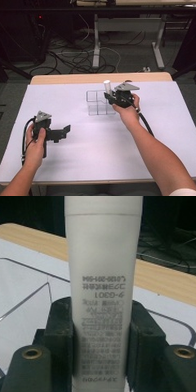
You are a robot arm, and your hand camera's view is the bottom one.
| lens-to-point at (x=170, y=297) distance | 0.309 metres |
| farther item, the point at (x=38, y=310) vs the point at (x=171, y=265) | the point at (x=171, y=265) |
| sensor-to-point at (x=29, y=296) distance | 0.154 metres |
